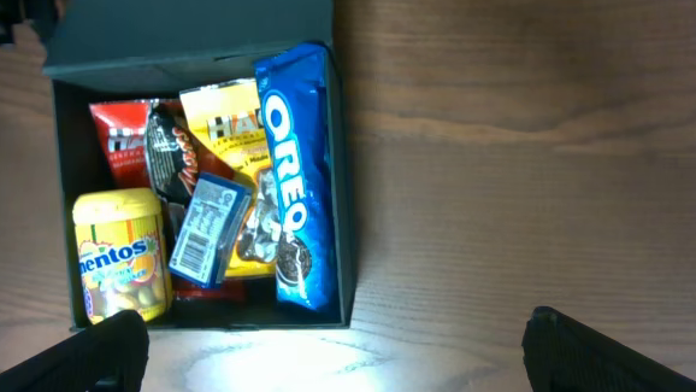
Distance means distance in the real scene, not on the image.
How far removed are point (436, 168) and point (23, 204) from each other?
0.38 m

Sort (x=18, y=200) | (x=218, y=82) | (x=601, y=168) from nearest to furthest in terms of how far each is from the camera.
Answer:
1. (x=218, y=82)
2. (x=601, y=168)
3. (x=18, y=200)

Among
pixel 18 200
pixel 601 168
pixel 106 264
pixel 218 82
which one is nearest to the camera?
pixel 106 264

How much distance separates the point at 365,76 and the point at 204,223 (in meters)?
0.17

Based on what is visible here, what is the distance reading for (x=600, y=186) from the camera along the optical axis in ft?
1.03

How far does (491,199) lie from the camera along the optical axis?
321 mm

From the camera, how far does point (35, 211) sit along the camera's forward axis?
0.35 metres

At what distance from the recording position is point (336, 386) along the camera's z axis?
337 mm

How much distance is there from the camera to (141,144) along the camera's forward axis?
0.981 feet

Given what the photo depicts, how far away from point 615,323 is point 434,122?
216mm

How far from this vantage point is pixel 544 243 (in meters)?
0.32

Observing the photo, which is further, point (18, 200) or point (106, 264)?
point (18, 200)

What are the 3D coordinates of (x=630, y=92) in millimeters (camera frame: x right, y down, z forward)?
(219, -81, 309)

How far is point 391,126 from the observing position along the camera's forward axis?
324 mm

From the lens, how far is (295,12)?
25.2 cm

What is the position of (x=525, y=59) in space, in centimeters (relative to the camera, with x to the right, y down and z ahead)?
(14.1, -10.8, 31.4)

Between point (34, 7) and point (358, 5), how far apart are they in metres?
0.25

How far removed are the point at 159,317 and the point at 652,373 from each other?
0.28 m

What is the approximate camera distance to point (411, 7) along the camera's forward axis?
1.045 feet

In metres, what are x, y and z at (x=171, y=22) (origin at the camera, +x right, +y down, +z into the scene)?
(-0.122, -0.119, 0.262)

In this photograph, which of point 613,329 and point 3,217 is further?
point 3,217

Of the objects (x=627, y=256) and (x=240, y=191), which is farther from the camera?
(x=627, y=256)

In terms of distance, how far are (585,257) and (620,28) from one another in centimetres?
18.0
